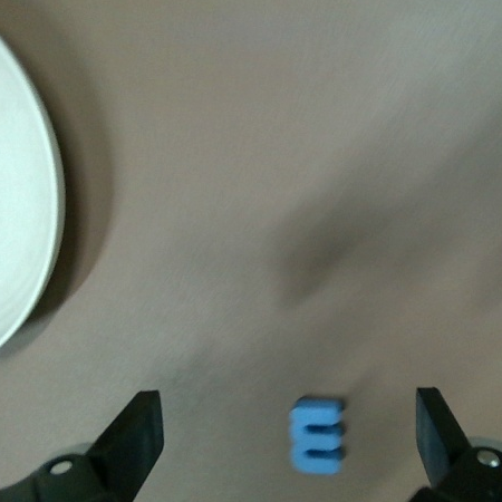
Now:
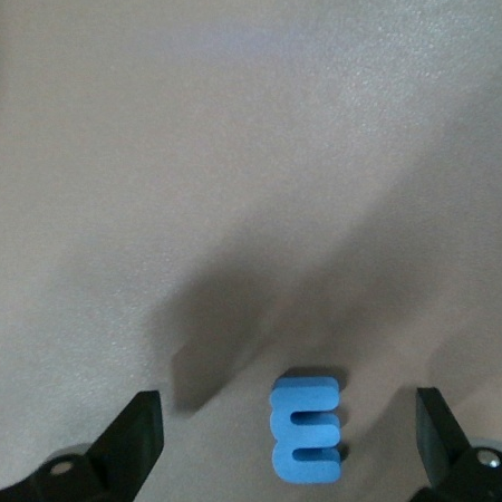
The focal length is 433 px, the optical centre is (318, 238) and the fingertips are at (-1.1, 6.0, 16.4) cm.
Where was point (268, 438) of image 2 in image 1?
[286, 442]
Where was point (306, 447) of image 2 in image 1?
[314, 449]
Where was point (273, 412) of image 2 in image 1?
[291, 424]
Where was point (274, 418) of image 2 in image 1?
[292, 428]
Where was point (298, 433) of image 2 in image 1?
[309, 439]
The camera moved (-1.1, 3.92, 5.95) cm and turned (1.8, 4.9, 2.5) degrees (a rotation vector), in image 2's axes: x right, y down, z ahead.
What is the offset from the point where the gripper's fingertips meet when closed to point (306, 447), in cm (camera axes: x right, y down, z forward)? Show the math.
Same point in image 1: (314, 449)
Lens distortion: small
With the camera's turn undone = (314, 449) rotated by (-1.8, -4.9, -2.5) degrees = (286, 468)
Parallax in y = 468 − 447 = 21 px
Pixels from centre = 468 − 238 = 230 px
Depth = (focal length × move down − pixels from centre × move ahead) ÷ parallax = (433 × 3.92 − 230 × 5.95) ÷ 21 = (1697.36 − 1368.5) ÷ 21 = 328.86 ÷ 21 = 15.7 cm
Right of the camera = (x − centre x) × depth ÷ focal length = (306 − 318) × 15.7 ÷ 433 = -0.4 cm
Down from the camera = (y − centre y) × depth ÷ focal length = (447 − 238) × 15.7 ÷ 433 = 7.6 cm
Offset = (right, down, depth) − fingertips = (-0.4, 7.6, 15.7) − (-1.1, 6.0, 16.4) = (0.7, 1.6, -0.7) cm
Is that point where the fingertips would close? maybe
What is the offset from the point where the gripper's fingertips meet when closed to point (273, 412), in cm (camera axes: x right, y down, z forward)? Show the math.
Same point in image 1: (291, 424)
Lens distortion: small
With the camera's turn undone = (291, 424) rotated by (-1.8, -4.9, -2.5) degrees = (262, 444)
Parallax in y = 444 − 412 = 32 px
Pixels from centre = 444 − 238 = 206 px
Depth = (focal length × move down − pixels from centre × move ahead) ÷ parallax = (433 × 3.92 − 206 × 5.95) ÷ 32 = (1697.36 − 1225.7) ÷ 32 = 471.66 ÷ 32 = 14.7 cm
Right of the camera = (x − centre x) × depth ÷ focal length = (273 − 318) × 14.7 ÷ 433 = -1.5 cm
Down from the camera = (y − centre y) × depth ÷ focal length = (412 − 238) × 14.7 ÷ 433 = 5.9 cm
Offset = (right, down, depth) − fingertips = (-1.5, 5.9, 14.7) − (-1.1, 6.0, 16.4) = (-0.4, -0.1, -1.7) cm
Is that point where the fingertips would close? yes
